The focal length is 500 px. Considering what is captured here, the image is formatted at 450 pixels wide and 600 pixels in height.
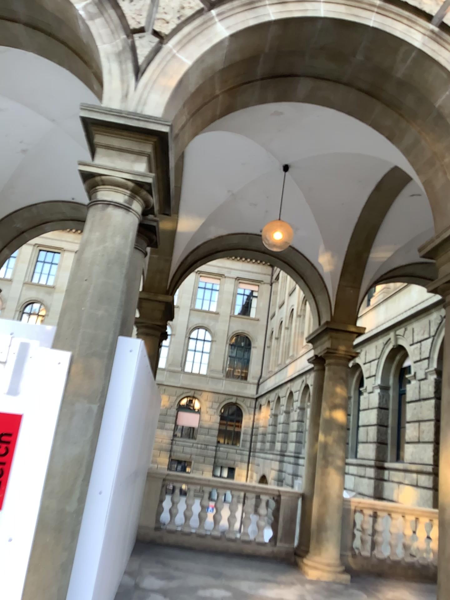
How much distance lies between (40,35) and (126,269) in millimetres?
2618

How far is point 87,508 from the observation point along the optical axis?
2.95 m

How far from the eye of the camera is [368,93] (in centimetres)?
455

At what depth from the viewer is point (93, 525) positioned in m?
3.00

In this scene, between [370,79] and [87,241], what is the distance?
2939mm

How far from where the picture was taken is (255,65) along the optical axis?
4.33 metres

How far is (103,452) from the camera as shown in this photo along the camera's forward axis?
3156mm

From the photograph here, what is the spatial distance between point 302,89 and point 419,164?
1.32m

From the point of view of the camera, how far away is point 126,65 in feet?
11.8

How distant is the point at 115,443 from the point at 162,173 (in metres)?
1.92

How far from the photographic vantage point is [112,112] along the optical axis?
134 inches

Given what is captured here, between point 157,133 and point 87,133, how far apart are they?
0.50 metres

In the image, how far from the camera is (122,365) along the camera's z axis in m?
3.42

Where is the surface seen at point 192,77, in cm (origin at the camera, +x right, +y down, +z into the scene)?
(-25, -168, 384)

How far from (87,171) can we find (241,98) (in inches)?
77.7

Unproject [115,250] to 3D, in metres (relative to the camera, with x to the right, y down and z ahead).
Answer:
(-0.73, -0.28, 3.29)

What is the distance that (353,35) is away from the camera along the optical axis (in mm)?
4020

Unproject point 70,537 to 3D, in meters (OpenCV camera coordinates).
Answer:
(-0.90, 1.42, 2.90)
